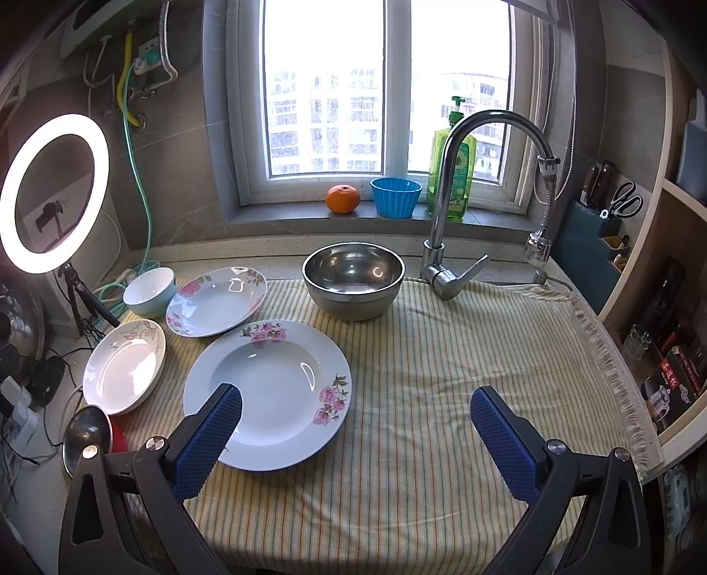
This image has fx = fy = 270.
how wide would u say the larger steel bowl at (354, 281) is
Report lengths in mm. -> Roughly 139 millimetres
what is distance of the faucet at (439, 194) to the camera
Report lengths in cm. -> Roughly 37.8 centimetres
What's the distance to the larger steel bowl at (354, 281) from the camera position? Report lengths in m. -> Roughly 0.425 metres
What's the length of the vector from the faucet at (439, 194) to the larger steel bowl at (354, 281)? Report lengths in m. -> Roughly 0.191 metres
